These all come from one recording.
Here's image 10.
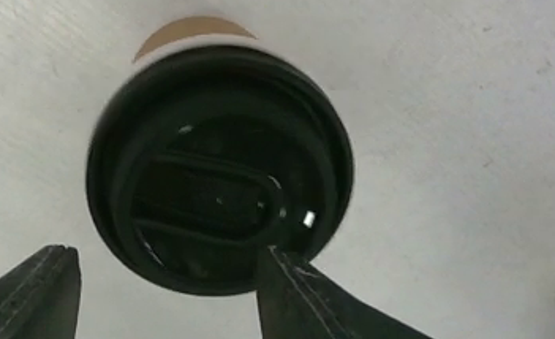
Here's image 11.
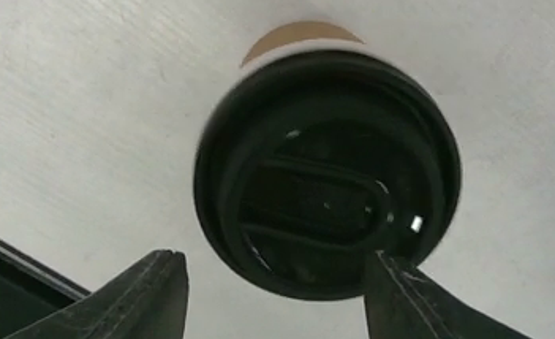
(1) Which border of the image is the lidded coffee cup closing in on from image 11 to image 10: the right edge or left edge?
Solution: left edge
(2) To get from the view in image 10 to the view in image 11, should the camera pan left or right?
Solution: left
